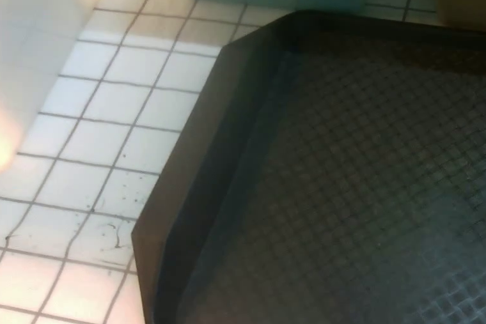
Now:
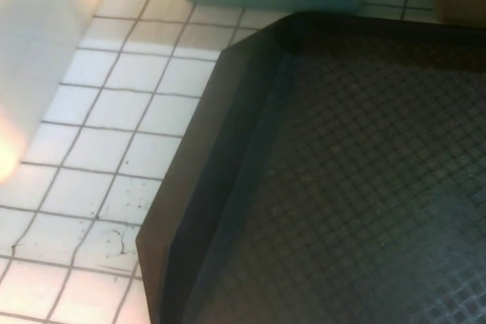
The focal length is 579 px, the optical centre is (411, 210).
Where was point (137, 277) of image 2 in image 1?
[132, 272]
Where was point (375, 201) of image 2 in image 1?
[373, 201]
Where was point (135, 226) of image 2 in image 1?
[130, 220]
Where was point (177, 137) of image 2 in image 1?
[175, 131]
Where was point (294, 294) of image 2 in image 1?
[289, 293]
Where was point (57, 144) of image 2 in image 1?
[54, 135]
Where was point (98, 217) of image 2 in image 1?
[93, 210]
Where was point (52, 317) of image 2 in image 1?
[44, 309]
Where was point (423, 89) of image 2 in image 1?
[423, 91]
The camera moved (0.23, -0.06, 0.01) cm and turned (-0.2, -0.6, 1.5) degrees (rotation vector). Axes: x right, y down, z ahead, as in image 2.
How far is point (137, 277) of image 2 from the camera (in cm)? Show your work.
Same point in image 1: (132, 272)
Lens distortion: small
Corrected for the turn = (132, 272) rotated by (0.2, 0.6, -1.5) degrees = (141, 277)
Shift in x = 141 - 137 = 4 px, too small to triangulate
Depth: about 40.8 cm
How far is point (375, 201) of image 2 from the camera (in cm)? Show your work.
Same point in image 1: (373, 201)
Lens distortion: small
Corrected for the turn = (373, 201) rotated by (0.2, 0.6, -1.5) degrees = (379, 200)
Shift in x = 379 - 375 = 4 px, too small to triangulate
Depth: about 42.2 cm
